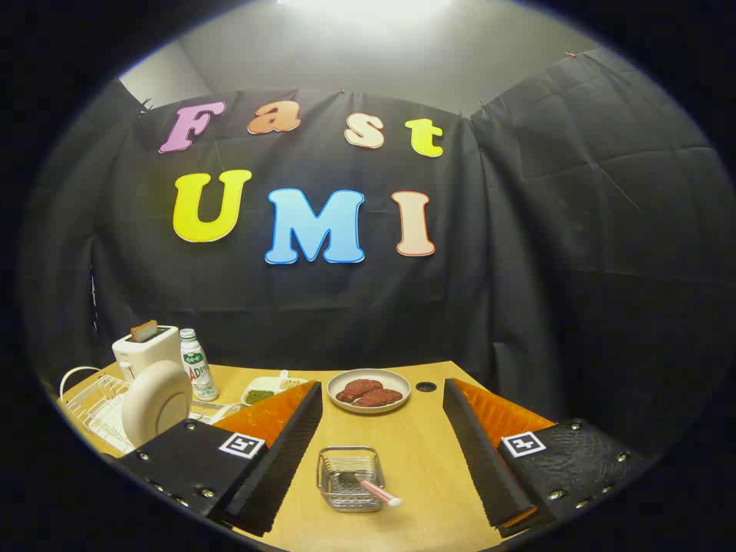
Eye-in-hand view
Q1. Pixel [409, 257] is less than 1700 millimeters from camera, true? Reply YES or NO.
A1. YES.

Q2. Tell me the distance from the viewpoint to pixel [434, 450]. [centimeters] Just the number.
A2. 29.8

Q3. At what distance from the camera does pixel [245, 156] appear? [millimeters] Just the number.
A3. 802

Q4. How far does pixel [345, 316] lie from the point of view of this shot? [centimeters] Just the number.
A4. 85.6

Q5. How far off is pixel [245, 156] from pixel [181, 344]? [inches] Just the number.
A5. 32.1

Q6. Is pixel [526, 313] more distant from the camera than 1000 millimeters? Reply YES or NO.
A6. NO.

